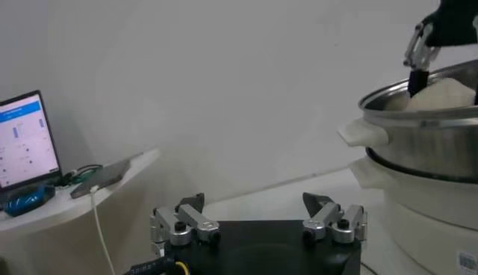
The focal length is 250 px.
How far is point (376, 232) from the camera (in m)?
0.413
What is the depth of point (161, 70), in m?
0.671
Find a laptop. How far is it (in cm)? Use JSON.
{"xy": [30, 169], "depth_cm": 67.6}
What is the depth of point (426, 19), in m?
0.310
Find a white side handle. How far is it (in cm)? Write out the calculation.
Position in the image: (361, 134)
Opposite edges: (338, 133), (387, 133)
Size in the image = 387 - 338 = 49 px
True size: about 6.5 cm
Depth = focal length * true size / size in the image = 250 * 6.5 / 49 = 33.2 cm
